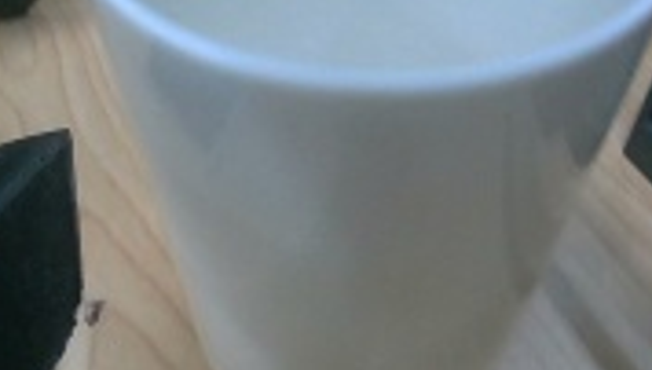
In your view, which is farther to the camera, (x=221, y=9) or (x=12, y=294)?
(x=221, y=9)

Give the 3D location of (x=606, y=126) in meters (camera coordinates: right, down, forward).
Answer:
(0.033, -0.007, 0.094)

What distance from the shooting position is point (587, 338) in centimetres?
16.9

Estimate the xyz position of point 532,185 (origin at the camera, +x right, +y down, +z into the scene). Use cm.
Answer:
(2.3, 0.0, 9.1)

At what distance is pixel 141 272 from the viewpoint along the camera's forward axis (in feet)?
0.589

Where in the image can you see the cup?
[379, 71]

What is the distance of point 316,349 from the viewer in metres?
0.121

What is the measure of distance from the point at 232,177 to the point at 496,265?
0.038 m

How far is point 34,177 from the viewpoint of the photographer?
0.082 meters

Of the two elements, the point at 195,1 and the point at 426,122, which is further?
the point at 195,1

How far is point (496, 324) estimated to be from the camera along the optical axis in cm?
12.4

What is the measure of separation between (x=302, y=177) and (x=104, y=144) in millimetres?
132

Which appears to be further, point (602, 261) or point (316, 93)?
point (602, 261)

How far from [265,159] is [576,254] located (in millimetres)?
118

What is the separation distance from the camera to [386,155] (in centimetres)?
7.9

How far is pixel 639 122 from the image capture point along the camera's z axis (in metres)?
0.190

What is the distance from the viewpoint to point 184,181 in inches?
3.86

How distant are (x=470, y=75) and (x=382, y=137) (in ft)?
0.035
